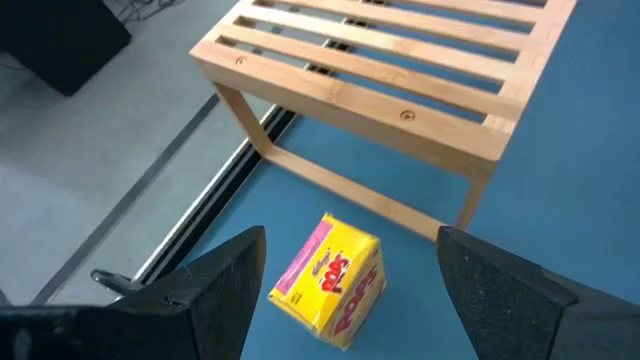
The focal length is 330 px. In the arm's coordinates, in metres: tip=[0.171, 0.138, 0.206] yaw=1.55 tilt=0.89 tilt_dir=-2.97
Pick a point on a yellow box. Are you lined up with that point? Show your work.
Yellow box: at (330, 282)
Spot straight below the gripper: (390, 320)
Gap right in the image ~ -0.028 m
Gap up in the image ~ 0.007 m
Image right, in the arm's axes = (cos(yaw), sin(yaw)) = (cos(1.55), sin(1.55)) = (0.021, 1.000)
Image up, in the arm's axes = (-sin(yaw), cos(yaw)) = (-1.000, 0.021)
Move = gap right * image right + gap up * image up = -0.028 * (0.021, 1.000) + 0.007 * (-1.000, 0.021) = (-0.008, -0.028) m
New position = tip + move = (0.171, 0.138) + (-0.008, -0.028) = (0.163, 0.110) m
Length of the move = sqrt((-0.008)**2 + (-0.028)**2) = 0.029 m
Lined up (within 0.02 m)? 0.029 >= 0.02, so no
